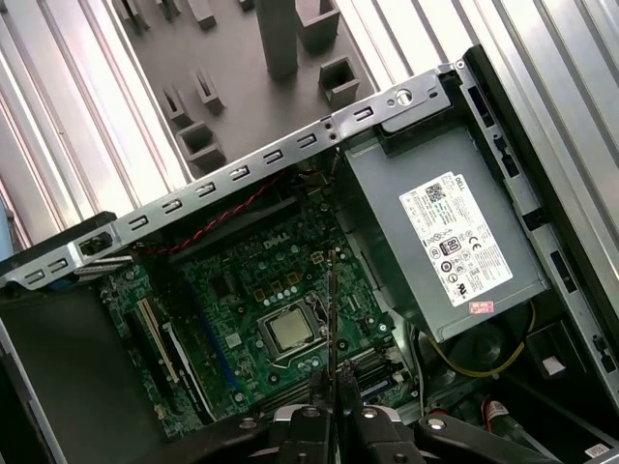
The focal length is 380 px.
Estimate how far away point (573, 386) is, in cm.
27.6
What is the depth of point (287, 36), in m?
0.325
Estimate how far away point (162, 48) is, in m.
0.393
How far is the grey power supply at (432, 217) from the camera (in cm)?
23.6
